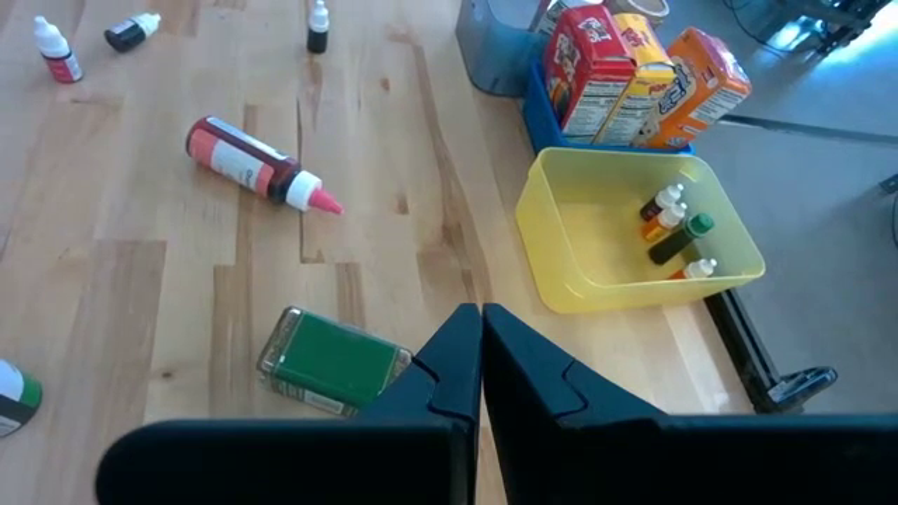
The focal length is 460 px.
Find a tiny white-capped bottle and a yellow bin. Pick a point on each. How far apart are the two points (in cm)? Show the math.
Tiny white-capped bottle: pixel (54, 48), depth ≈ 32.7 cm
Yellow bin: pixel (591, 187), depth ≈ 42.2 cm
Gap in the image plane ≈ 42.8 cm
Depth gap = 42.2 - 32.7 = 9.5 cm
Distance = sqrt(gap in the image plane^2 + depth gap^2) = sqrt(42.8^2 + 9.5^2) = 43.8 cm
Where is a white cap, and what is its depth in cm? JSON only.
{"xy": [319, 23], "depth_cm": 41.9}
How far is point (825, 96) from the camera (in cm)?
251.3
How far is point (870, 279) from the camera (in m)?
1.86
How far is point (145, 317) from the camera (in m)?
0.28
